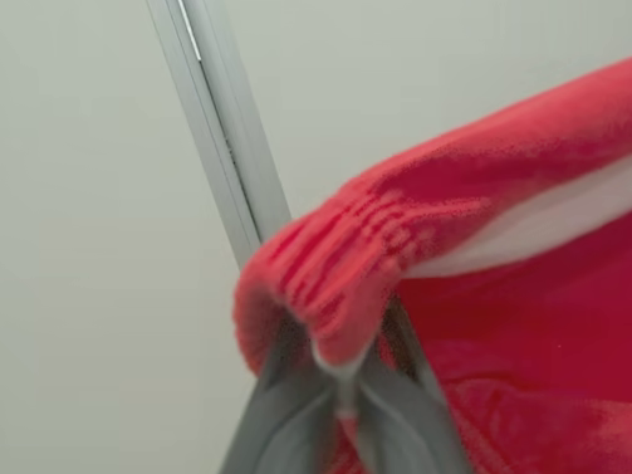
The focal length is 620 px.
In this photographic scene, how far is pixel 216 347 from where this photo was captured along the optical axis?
618 mm

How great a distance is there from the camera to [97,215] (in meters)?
0.583

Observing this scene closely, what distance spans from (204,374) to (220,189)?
0.604 ft

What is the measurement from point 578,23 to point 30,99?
2.210 ft

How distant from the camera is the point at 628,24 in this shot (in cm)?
84.5

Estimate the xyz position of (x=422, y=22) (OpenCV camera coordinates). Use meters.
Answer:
(0.125, -0.251, 0.716)

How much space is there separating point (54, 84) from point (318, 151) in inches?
10.20

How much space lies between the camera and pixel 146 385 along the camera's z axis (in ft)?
1.939

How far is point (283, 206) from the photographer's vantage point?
0.647 metres

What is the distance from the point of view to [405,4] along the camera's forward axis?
0.709 m

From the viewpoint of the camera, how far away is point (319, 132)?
0.665m

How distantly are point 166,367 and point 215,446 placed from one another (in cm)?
9.4

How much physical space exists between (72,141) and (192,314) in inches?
7.70

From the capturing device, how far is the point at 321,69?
667 mm

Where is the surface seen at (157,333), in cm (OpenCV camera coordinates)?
(-15.0, 9.3, 59.7)

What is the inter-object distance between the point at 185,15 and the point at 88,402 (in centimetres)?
38.1

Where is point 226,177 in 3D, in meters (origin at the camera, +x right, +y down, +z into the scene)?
(-0.089, -0.059, 0.632)

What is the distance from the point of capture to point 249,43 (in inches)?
25.18
